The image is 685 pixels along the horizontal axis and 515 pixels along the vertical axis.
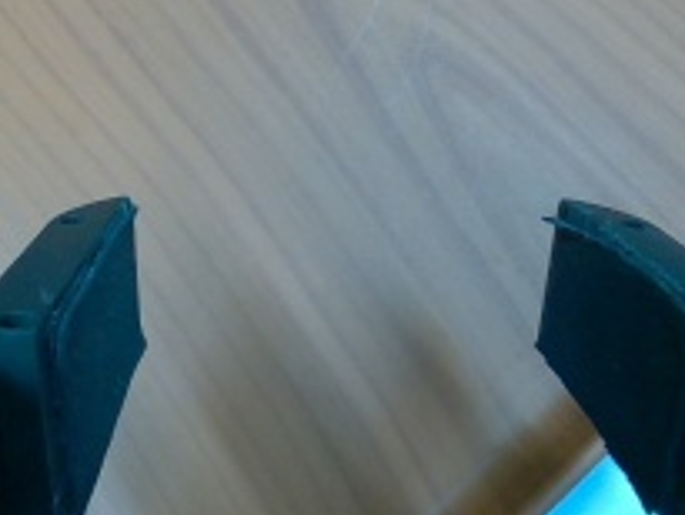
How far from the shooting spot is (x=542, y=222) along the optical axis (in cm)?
13.7

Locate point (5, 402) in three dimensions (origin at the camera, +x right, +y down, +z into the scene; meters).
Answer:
(-0.031, 0.014, 0.066)

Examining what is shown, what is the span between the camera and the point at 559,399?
12.9cm

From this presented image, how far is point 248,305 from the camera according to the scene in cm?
13.0

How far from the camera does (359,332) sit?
0.130 metres

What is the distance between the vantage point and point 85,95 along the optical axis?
0.456 feet

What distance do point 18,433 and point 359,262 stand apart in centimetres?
7.6

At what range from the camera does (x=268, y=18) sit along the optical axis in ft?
0.476

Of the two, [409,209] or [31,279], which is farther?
[409,209]

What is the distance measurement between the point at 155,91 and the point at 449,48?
0.059m

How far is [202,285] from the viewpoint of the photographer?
131mm

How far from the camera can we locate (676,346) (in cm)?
7.6

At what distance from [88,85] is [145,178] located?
24 millimetres

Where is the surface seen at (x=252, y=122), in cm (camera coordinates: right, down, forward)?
(-1.8, -2.6, 13.9)

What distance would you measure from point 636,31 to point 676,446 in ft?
0.326

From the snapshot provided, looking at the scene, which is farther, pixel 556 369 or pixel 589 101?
pixel 589 101

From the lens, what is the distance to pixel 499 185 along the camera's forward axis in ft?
0.455

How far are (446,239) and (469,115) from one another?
0.026 metres

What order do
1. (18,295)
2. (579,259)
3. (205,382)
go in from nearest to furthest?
(18,295), (579,259), (205,382)

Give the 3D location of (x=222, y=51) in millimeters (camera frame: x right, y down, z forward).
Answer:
(-24, -41, 143)

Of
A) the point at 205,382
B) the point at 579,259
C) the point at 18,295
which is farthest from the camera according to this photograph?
the point at 205,382

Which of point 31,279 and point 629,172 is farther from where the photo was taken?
point 629,172

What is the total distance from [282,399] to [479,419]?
0.034 m
